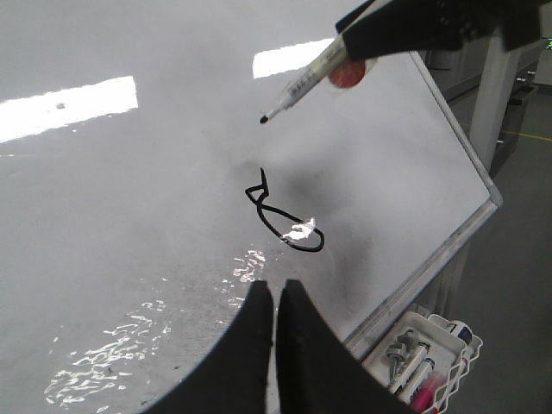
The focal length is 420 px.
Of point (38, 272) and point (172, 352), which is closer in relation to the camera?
point (38, 272)

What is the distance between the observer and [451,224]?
0.52 metres

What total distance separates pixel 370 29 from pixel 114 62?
0.600 ft

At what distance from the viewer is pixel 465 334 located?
0.66 m

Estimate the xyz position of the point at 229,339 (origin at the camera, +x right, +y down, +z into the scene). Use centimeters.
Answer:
(-0.9, 2.9, 8.2)

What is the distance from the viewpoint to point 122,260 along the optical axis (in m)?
0.27

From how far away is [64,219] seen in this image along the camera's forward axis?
0.835ft

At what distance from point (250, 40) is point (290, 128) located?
0.10 meters

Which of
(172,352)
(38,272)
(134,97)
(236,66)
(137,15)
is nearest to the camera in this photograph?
(38,272)

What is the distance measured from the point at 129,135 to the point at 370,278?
0.24 meters

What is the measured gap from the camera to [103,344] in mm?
243

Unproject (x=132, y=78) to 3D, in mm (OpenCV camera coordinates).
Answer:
(-107, -82, 317)

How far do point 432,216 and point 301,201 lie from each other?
20.1cm

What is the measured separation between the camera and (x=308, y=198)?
1.260 feet

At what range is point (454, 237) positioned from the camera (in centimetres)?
50.7

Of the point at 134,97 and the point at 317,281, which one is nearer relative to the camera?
the point at 134,97

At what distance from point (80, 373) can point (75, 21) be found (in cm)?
23.3

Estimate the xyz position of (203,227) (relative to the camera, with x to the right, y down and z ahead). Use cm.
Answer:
(-5.3, 2.7, 30.9)

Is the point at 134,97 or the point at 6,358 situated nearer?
the point at 6,358

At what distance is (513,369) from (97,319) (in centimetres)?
152.0

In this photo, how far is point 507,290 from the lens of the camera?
1673 millimetres

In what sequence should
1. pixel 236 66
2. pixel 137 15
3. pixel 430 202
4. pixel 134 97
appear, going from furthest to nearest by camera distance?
pixel 430 202, pixel 236 66, pixel 137 15, pixel 134 97

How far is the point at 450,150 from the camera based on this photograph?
1.906 ft
